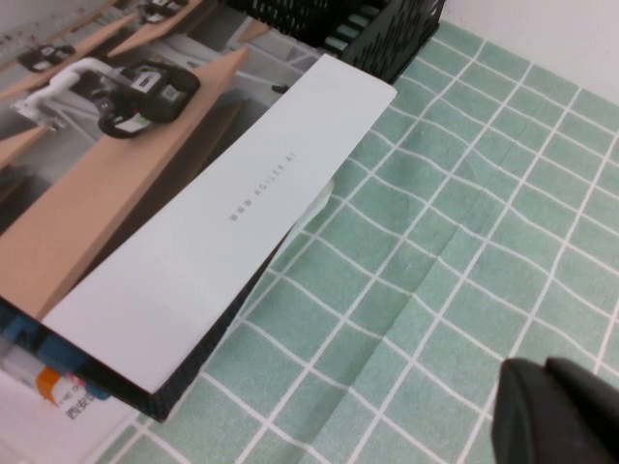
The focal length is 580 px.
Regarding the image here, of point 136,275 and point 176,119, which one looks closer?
point 136,275

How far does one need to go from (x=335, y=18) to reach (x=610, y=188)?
276 millimetres

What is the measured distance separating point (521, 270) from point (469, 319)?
63mm

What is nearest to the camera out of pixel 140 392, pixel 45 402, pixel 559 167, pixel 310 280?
pixel 140 392

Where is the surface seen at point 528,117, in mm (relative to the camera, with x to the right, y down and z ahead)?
(193, -104, 503)

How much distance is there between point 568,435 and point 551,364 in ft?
0.088

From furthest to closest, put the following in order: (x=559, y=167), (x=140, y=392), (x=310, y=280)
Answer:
(x=559, y=167), (x=310, y=280), (x=140, y=392)

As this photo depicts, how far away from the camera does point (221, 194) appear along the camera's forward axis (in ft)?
0.819

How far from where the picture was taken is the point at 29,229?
22.1 centimetres

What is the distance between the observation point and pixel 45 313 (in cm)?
20.3

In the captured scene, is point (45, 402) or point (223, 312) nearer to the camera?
point (223, 312)

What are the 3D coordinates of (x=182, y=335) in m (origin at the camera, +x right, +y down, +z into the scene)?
(-0.042, 0.034, 0.208)

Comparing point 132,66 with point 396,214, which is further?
point 396,214

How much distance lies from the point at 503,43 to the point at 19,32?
42.7 centimetres

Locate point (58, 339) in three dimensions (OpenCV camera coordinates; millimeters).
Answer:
(-83, 34, 202)

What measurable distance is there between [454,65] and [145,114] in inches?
13.54

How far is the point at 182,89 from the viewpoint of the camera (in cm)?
28.8

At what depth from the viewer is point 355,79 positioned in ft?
1.034

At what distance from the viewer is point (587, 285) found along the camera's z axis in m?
0.403

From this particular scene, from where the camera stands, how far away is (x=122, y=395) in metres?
0.199

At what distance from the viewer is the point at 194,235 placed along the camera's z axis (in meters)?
0.234

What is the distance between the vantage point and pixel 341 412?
0.311 meters

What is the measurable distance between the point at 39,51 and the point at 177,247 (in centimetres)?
13.6
